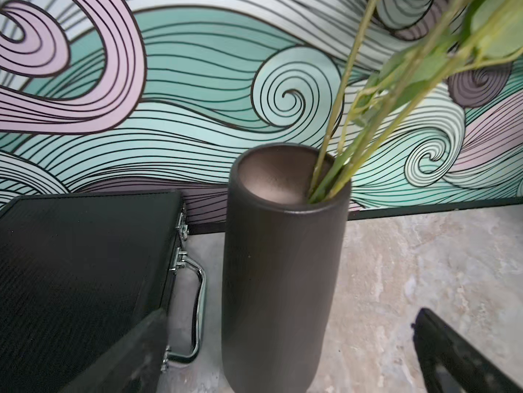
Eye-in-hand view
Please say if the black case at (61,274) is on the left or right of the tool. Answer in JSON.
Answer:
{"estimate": "left"}
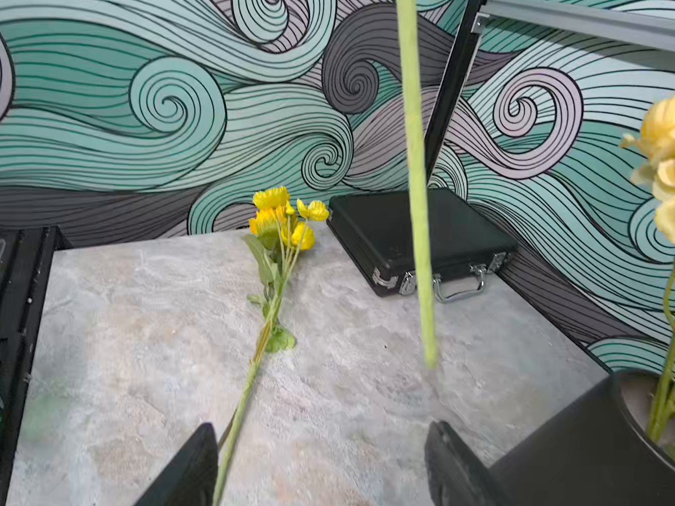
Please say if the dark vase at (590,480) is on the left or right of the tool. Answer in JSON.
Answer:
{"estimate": "right"}
